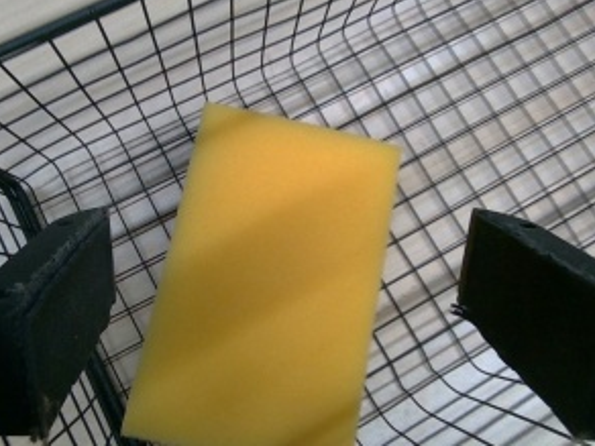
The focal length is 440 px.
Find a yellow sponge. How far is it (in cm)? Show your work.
Location: (253, 369)
Opposite edges: (165, 268), (373, 310)
Size in the image = sqrt((373 - 165)**2 + (310 - 268)**2) = 212 px
True size ~ 6.6 cm
Distance from the camera = focal length * true size / size in the image = 440 * 6.6 / 212 = 13.7 cm
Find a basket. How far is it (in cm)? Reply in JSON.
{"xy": [496, 64], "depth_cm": 19.2}
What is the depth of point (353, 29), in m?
0.19
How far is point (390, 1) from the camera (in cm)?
19.6
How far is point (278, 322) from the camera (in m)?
0.14
